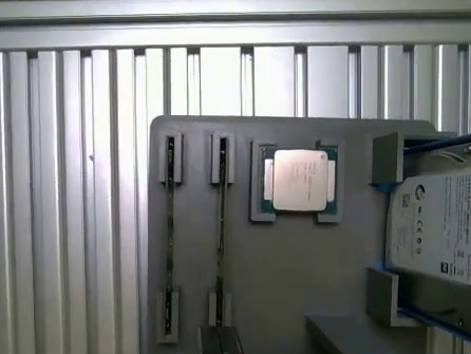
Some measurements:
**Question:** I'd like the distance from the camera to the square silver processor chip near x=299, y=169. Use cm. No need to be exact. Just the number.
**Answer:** 29

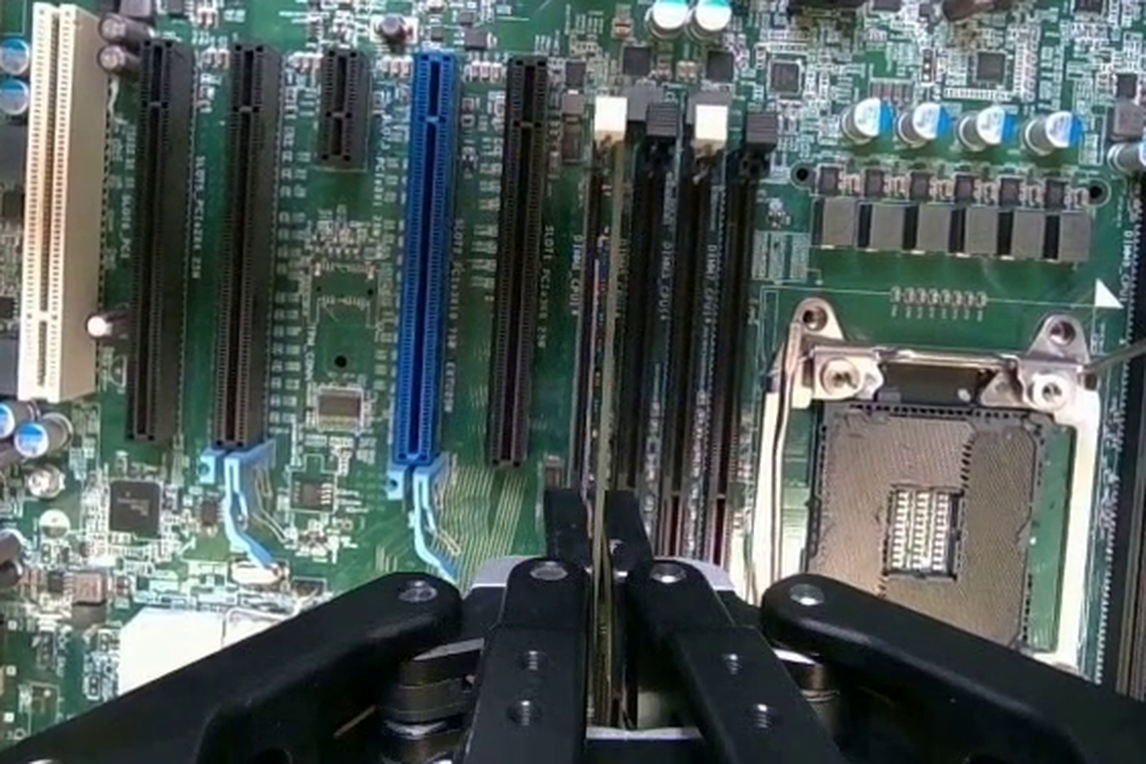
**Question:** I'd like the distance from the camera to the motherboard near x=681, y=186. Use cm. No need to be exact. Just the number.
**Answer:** 18

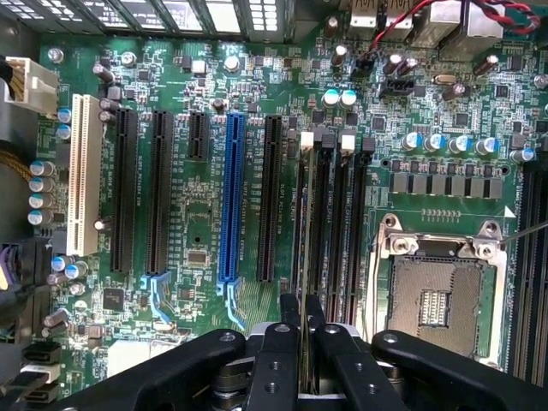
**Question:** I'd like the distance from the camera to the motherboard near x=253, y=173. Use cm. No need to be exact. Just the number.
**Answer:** 19

